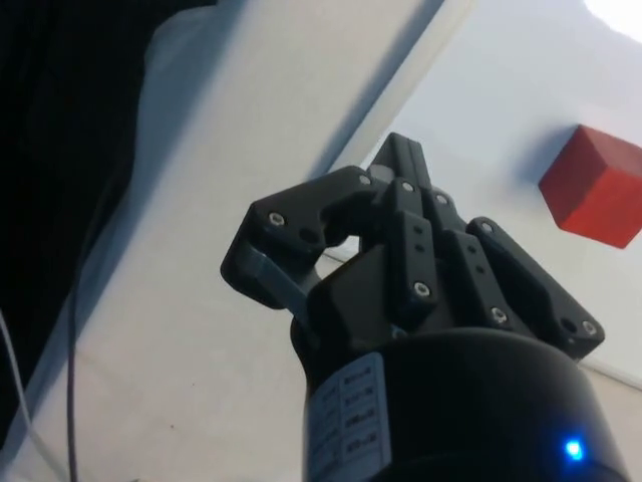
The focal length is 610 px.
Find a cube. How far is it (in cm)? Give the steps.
Pixel: (597, 187)
Opposite edges: (580, 235), (613, 137)
Apparent span = √((613 - 580)² + (235 - 137)²) = 103 px
True span ≈ 6.5 cm
Depth = focal length × true span / apparent span = 610 × 6.5 / 103 = 38.5 cm
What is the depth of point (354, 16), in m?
0.349
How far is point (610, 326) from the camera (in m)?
0.506
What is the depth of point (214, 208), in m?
0.435
